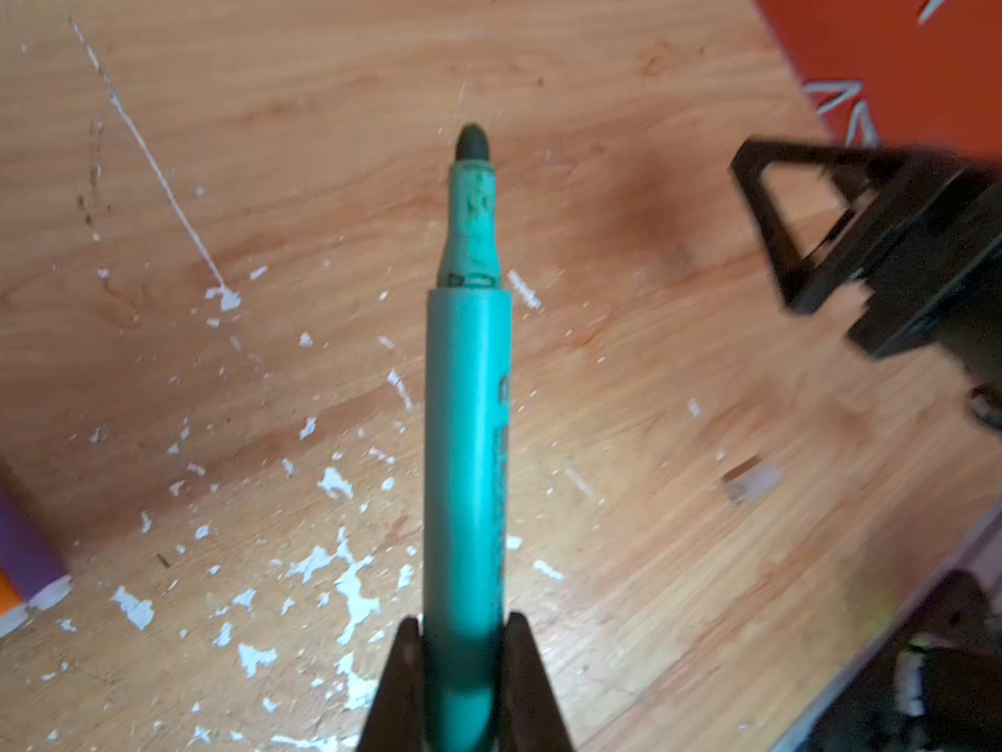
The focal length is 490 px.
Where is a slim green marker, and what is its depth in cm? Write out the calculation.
Position in the image: (468, 302)
Edges: (425, 469), (506, 470)
Size in the image = sqrt((506 - 425)^2 + (470 - 469)^2) = 81 px
Actual size: about 1.4 cm
Distance from the camera = focal length * actual size / size in the image = 490 * 1.4 / 81 = 8.5 cm
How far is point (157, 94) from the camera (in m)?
0.272
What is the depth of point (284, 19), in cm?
30.9
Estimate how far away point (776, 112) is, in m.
0.443
